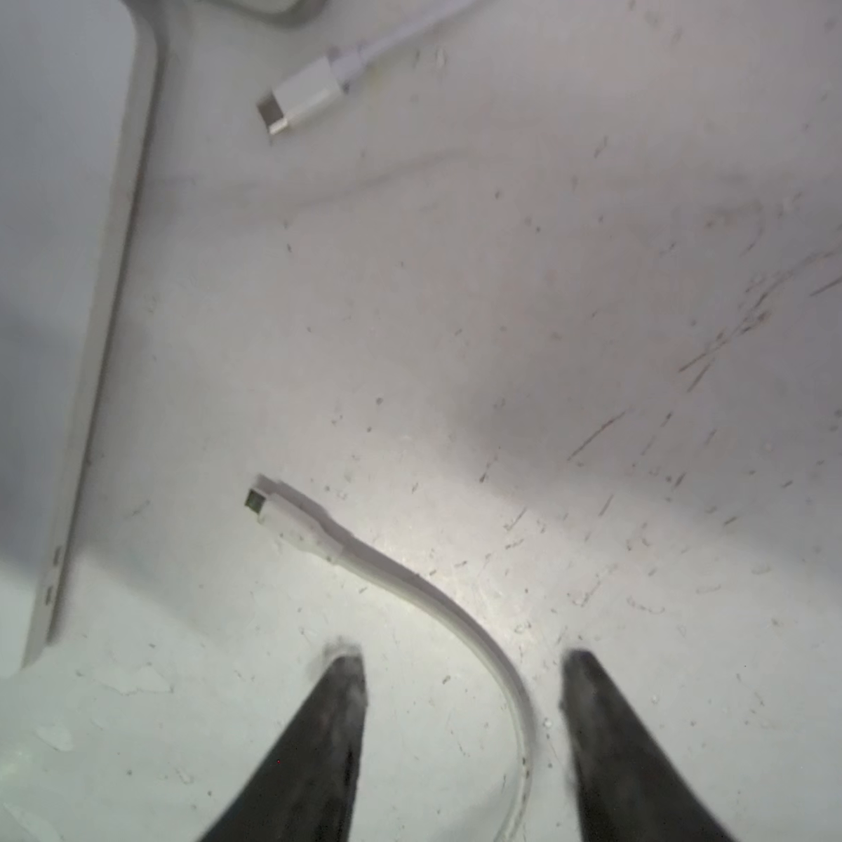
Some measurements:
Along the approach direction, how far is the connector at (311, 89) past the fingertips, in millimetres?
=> It's 90 millimetres.
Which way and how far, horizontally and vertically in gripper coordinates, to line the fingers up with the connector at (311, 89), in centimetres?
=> You'd move 4 centimetres to the left and 10 centimetres up.
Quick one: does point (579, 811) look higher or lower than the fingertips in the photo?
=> Point (579, 811) is lower in the photo.
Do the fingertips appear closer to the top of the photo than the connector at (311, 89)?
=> No.
